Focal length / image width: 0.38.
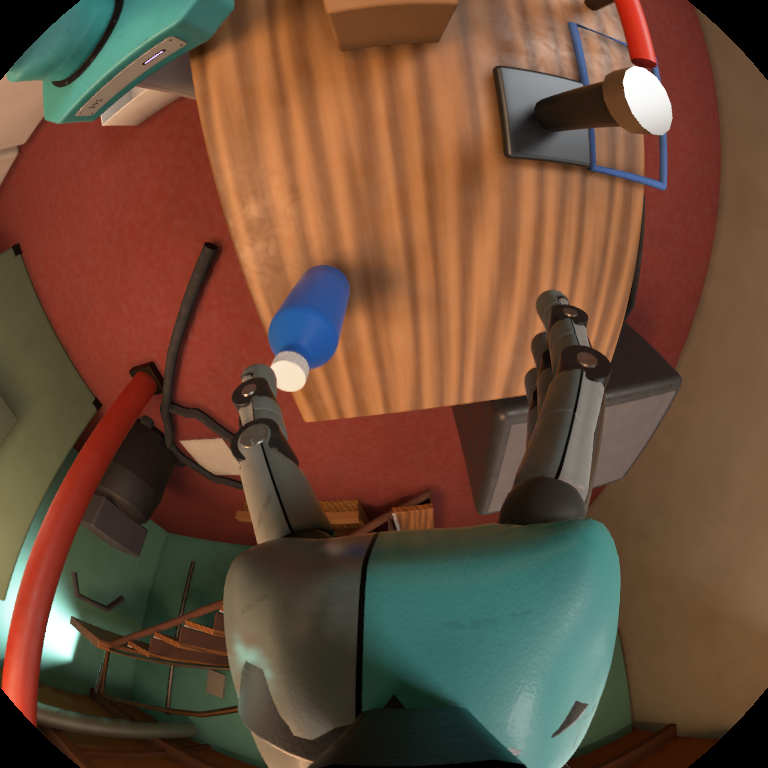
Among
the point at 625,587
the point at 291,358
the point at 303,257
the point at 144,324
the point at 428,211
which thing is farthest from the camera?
the point at 625,587

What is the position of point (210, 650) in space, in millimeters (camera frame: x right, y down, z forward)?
(-1508, 2317, 1485)

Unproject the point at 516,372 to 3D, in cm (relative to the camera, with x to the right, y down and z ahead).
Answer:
(25.8, -2.2, 53.6)

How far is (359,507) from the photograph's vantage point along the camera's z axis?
7.643ft

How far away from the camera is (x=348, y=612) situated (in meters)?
0.027

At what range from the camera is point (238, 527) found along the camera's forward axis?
9.613 feet

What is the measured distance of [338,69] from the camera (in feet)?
0.717

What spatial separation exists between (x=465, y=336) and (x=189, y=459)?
2.406 metres

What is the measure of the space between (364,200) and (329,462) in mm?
1878

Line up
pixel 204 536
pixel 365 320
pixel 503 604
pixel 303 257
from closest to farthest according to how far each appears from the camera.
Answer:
pixel 503 604
pixel 303 257
pixel 365 320
pixel 204 536

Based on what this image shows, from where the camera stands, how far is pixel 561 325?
0.079 metres

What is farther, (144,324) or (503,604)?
(144,324)

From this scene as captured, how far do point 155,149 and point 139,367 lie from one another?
4.129ft

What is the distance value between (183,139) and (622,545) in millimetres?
4563

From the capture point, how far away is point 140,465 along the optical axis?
153.2 centimetres

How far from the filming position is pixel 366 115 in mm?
267

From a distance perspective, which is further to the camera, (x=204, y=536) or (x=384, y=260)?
(x=204, y=536)

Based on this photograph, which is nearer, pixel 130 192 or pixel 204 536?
pixel 130 192

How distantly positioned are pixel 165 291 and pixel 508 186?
1.538 meters

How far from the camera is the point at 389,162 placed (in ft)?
1.021

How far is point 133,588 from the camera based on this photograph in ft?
7.799

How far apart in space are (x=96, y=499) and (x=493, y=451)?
91.96 inches

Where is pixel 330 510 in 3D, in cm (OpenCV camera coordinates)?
(-44.7, 105.7, 228.5)
